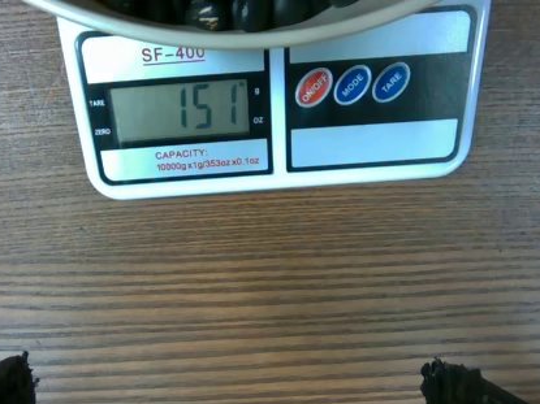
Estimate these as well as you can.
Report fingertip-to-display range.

It measures 10.3 cm.

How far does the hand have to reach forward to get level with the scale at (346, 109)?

About 9.2 cm along the axis.

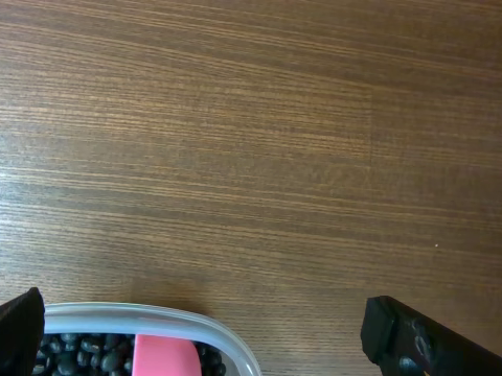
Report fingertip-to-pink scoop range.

It measures 9.4 cm.

